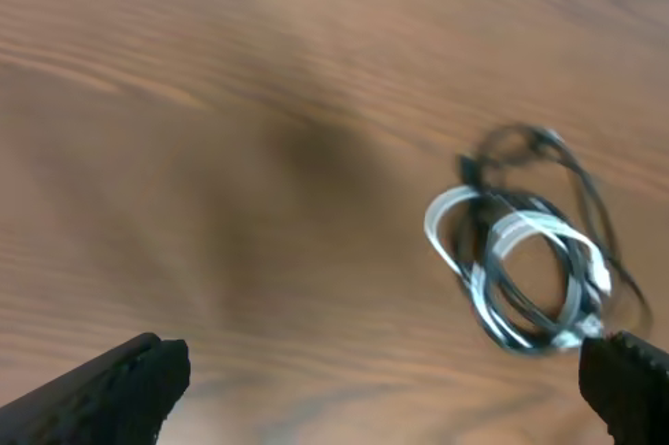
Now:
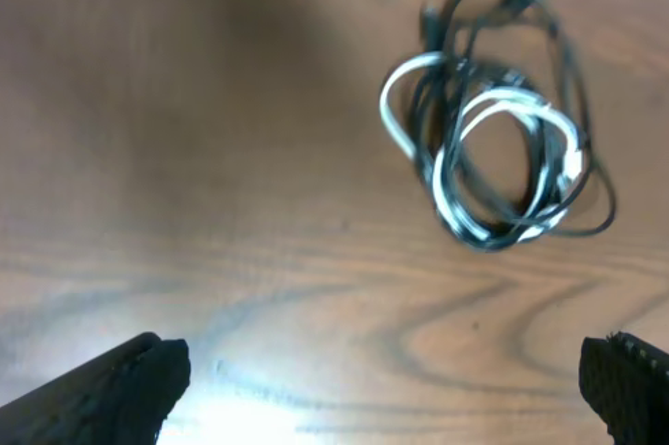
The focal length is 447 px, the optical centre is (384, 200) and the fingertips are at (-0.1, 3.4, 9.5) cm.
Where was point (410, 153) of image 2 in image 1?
[456, 270]
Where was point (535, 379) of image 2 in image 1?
out of view
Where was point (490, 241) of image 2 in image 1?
[531, 346]
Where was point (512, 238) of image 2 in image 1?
[551, 344]
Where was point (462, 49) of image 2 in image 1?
[496, 185]
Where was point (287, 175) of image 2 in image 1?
[349, 289]
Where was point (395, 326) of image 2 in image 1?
[447, 428]
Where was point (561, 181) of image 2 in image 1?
[592, 290]
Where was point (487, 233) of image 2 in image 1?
[527, 339]
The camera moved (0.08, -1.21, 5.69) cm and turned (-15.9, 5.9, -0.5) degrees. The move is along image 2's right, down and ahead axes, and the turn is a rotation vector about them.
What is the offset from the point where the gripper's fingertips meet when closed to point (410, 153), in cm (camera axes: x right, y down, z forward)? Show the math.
Same point in image 1: (456, 270)
Lens distortion: small
With the camera's turn undone = (456, 270) rotated by (15.9, -5.9, 0.5) degrees = (409, 145)
Disparity in y = 145 − 153 = -8 px, too small to triangulate
Estimated depth ≈ 29.0 cm
Right of the camera = (x − centre x) × depth / focal length = (410 − 384) × 29.0 / 447 = 1.7 cm
Down from the camera = (y − centre y) × depth / focal length = (153 − 200) × 29.0 / 447 = -3.0 cm
From the fingertips = (right, down, depth) − fingertips = (1.7, -3.0, 29.0) − (-0.1, 3.4, 9.5) = (1.8, -6.4, 19.5) cm
Between the fingers? no
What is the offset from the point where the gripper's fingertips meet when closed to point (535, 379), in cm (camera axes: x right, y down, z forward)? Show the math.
Same point in image 1: out of view, so can't triangulate
Estimated depth ≈ 31.9 cm
Right of the camera ≈ 10.9 cm
Down from the camera ≈ 12.9 cm
From the fingertips = (right, down, depth) − fingertips = (10.9, 12.9, 31.9) − (-0.1, 3.4, 9.5) = (11.0, 9.5, 22.4) cm
Between the fingers? no
